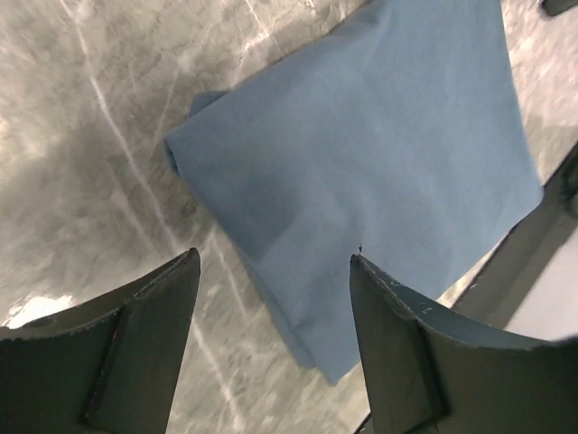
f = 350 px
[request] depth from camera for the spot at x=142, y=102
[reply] 0.162 meters
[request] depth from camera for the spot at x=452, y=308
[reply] 0.363 meters
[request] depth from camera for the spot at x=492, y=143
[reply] 0.252 meters
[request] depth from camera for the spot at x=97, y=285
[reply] 0.169 meters
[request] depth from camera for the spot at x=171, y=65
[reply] 0.165 meters
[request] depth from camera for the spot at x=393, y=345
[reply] 0.088 meters
